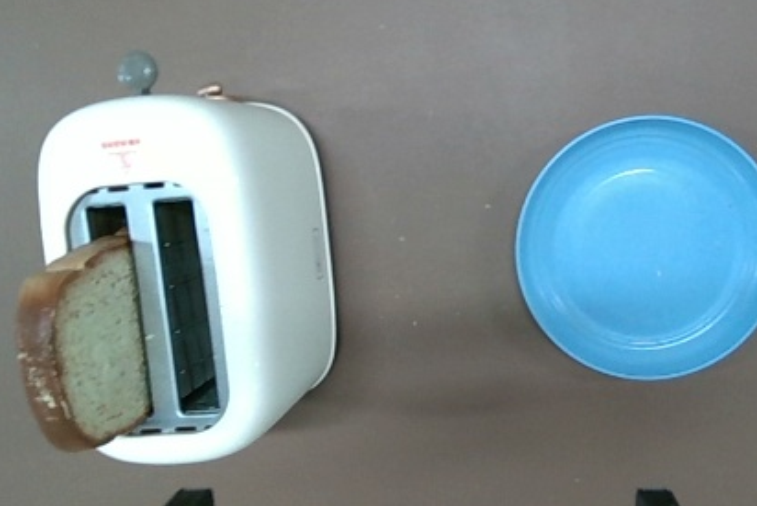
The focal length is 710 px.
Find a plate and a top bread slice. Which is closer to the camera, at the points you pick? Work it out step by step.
Plate: at (653, 227), depth ≈ 54.1 cm
Top bread slice: at (81, 335), depth ≈ 36.5 cm
Depths: 36.5 < 54.1
Closer to the camera: top bread slice
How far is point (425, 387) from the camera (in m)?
0.574
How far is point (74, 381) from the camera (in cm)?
35.7
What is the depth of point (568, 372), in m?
0.565
